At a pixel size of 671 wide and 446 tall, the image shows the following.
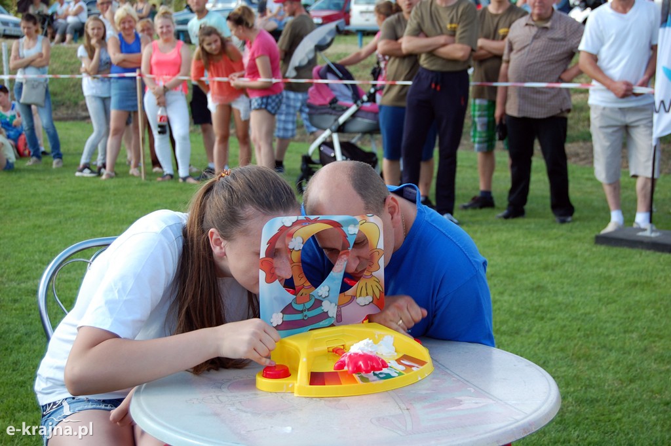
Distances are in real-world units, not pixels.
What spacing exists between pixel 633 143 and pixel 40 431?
16.7ft

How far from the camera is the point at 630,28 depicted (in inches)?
221

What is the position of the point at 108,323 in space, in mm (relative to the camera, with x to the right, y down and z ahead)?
(-515, 228, 1645)

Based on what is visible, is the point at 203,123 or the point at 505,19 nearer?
the point at 505,19

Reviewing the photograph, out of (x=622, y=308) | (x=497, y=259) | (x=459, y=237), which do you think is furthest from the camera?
(x=497, y=259)

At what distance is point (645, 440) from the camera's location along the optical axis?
2807 millimetres

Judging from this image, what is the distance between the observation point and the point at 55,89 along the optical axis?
1619 cm

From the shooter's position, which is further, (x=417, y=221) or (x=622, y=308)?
(x=622, y=308)

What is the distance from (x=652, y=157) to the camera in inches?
217

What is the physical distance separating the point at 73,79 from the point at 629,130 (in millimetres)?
14315

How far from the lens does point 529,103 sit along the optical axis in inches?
245

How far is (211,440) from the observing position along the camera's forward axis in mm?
1314

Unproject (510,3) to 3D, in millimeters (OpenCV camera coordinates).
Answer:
(1720, -2163, 7137)

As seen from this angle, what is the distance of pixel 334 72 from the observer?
7902 millimetres

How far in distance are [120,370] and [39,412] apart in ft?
5.23

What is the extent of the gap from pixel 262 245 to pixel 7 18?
2033 centimetres

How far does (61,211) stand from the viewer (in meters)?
6.50

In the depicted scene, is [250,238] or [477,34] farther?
[477,34]

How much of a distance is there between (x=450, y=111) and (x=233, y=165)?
4184mm

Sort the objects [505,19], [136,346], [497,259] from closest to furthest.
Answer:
[136,346] → [497,259] → [505,19]

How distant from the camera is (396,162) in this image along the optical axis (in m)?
6.89

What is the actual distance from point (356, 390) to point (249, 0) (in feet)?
60.2

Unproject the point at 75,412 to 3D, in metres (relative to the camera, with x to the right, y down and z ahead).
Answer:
(-0.67, 0.49, 1.88)
